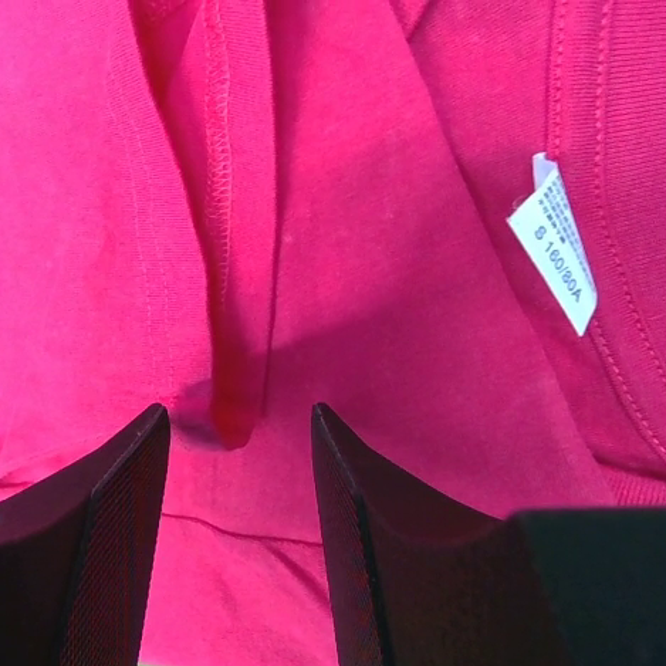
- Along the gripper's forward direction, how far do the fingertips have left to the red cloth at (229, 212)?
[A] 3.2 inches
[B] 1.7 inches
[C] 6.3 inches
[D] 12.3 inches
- [B] 1.7 inches
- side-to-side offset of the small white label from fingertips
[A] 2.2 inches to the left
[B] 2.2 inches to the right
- [B] 2.2 inches to the right
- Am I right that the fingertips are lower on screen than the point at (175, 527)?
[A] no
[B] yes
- [A] no
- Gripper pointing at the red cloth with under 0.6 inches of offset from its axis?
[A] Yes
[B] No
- [B] No
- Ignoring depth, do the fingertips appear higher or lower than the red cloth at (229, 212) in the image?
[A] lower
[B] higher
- [A] lower
